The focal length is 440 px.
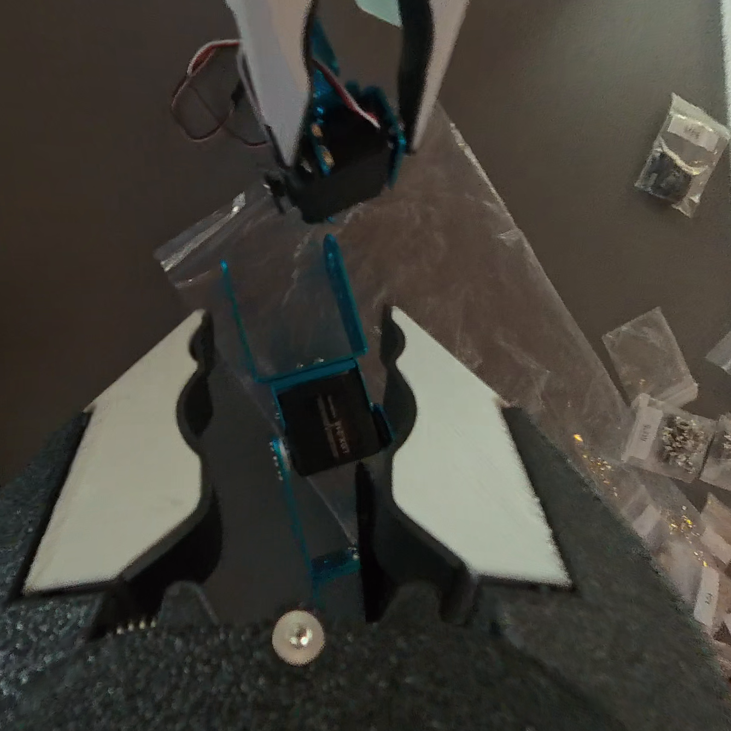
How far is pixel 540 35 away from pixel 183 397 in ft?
0.959

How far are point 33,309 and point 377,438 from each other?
0.182 metres

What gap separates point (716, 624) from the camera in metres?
0.294

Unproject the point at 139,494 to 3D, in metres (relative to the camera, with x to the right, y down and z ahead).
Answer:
(-0.038, 0.022, 0.069)

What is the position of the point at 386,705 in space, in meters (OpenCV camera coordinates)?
(0.002, 0.035, 0.047)

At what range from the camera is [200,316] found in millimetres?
122

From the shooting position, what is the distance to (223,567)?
0.739 ft

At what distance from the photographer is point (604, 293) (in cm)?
27.6

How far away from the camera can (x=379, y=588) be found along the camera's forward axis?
0.801 feet

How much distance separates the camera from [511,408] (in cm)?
9.8

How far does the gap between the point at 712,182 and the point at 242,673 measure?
1.162 feet

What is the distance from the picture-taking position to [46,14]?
0.641 feet

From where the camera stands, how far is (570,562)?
0.069 metres

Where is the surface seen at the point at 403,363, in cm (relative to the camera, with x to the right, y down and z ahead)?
(0.8, -0.1, 10.7)

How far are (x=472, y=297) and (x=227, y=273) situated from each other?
136mm

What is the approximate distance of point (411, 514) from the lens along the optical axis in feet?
0.238
